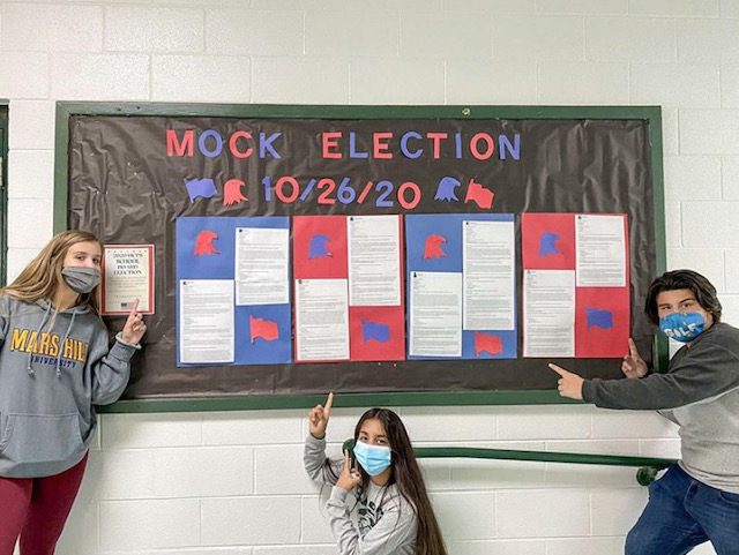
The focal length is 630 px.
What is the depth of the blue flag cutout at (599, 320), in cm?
232.2
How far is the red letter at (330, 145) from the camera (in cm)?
229.9
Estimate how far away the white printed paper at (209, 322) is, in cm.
223.6
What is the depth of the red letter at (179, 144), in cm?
226.8
